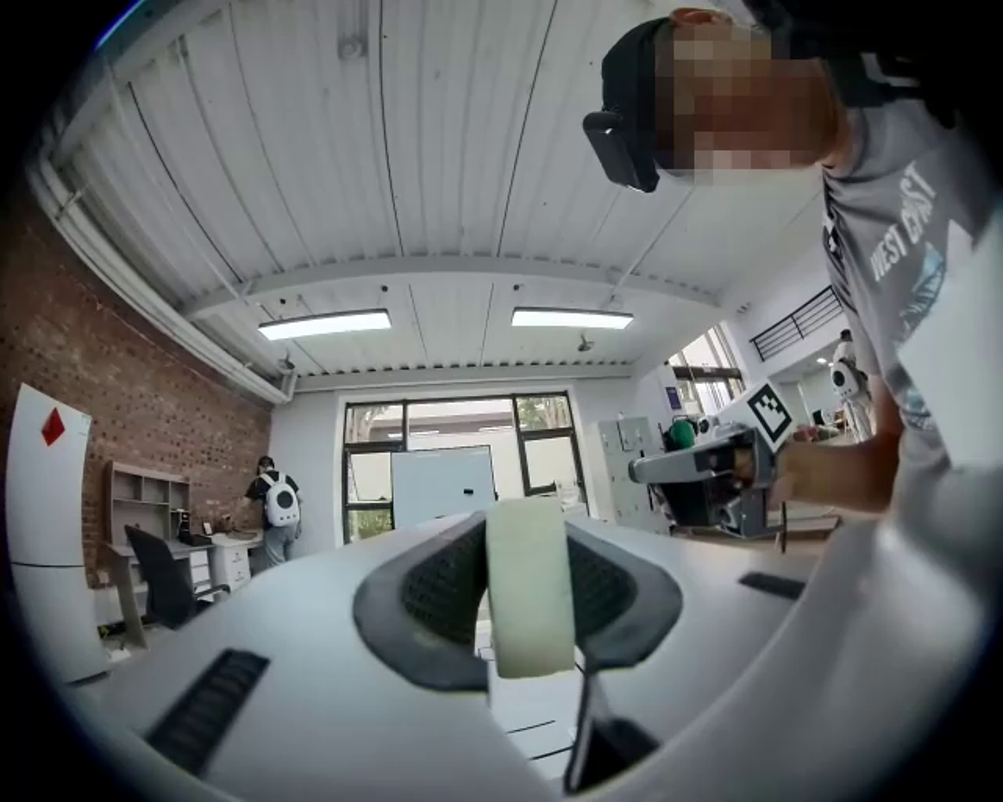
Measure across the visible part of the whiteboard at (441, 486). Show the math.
Real size ≈ 117.2 cm
Edge pixels: (392, 491), (492, 482)
Size in pixels = √((492 - 392)² + (491 - 482)²) = 100 px
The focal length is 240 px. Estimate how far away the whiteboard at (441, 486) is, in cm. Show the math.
Depth = focal length × real size / size in pixels = 240 × 117.2 / 100 = 281.3 cm
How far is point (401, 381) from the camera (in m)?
3.208
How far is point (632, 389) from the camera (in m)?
4.021
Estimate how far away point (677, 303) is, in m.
2.345
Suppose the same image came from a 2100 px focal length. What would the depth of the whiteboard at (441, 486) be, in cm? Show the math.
Depth = focal length × real size / size in pixels = 2100 × 117.2 / 100 = 2461.2 cm
